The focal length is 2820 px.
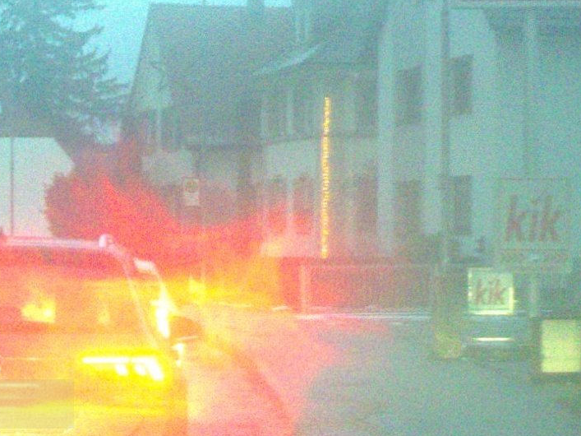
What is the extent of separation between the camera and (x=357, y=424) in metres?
23.3

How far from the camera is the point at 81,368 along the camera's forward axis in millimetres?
12472

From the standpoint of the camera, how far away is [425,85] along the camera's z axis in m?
72.2

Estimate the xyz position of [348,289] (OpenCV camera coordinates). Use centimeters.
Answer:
(131, 161, 6324)

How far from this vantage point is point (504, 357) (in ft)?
120

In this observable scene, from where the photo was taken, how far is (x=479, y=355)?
36.6 meters

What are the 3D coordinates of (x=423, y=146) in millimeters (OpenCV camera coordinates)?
(3399, -1794, 72079)

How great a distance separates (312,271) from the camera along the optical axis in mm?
63436

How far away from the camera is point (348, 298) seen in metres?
63.3

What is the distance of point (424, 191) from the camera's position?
236 feet

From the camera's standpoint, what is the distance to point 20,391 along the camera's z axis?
12455mm

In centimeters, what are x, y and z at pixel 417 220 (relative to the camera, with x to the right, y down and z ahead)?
(327, 5, 7248)
